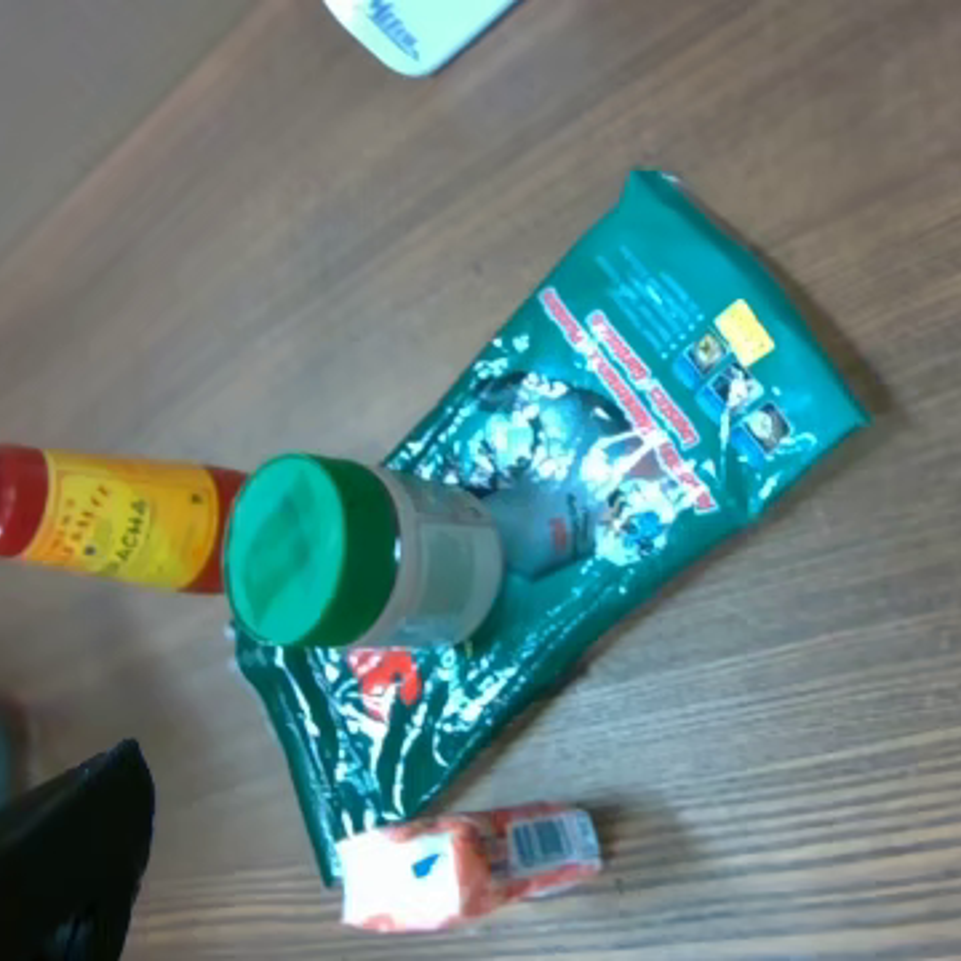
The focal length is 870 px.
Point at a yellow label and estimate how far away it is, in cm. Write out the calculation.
Pixel: (129, 529)
Opposite edges: (113, 575), (135, 460)
Span in the image = sqrt((135 - 113)**2 + (575 - 460)**2) = 117 px
Physical span ~ 4.9 cm
Depth = focal length * physical span / span in the image = 870 * 4.9 / 117 = 36.4 cm
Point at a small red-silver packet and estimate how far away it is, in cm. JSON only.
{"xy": [436, 868], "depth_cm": 25.4}
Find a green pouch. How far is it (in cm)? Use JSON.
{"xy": [650, 401], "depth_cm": 30.3}
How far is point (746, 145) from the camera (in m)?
0.321
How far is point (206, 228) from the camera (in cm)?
52.7
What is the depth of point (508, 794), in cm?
33.0
